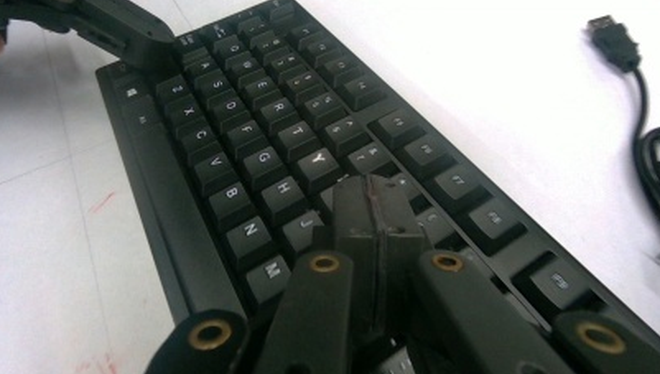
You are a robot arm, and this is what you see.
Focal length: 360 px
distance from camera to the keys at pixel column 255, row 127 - 16.3 cm.
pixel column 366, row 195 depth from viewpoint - 9.7 cm.
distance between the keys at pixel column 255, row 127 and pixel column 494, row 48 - 15.5 cm.
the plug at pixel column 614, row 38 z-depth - 20.6 cm.
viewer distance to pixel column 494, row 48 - 21.6 cm.
